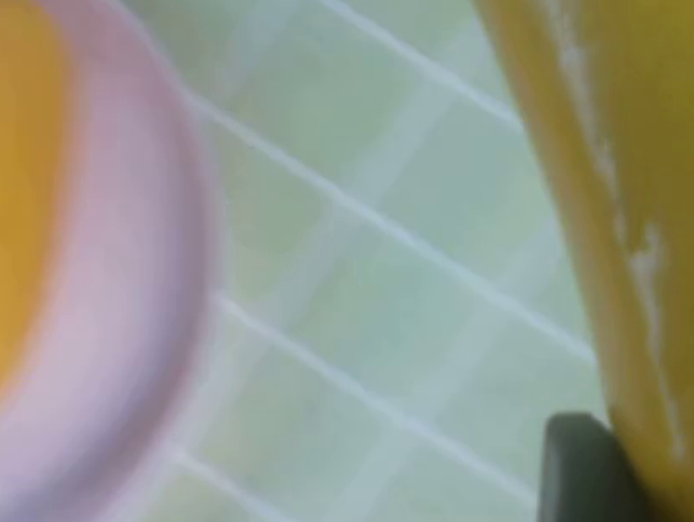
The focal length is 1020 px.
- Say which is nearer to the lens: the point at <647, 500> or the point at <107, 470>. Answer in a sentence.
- The point at <647, 500> is nearer.
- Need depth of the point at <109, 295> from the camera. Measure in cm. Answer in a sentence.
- Its depth is about 29.0 centimetres.
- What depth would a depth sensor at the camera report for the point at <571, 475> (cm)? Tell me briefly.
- Approximately 10.1 centimetres.
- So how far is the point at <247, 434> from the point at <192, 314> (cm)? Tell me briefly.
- 3.7 centimetres or so.
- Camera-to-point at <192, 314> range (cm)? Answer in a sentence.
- The point at <192, 314> sits about 28.2 centimetres away.
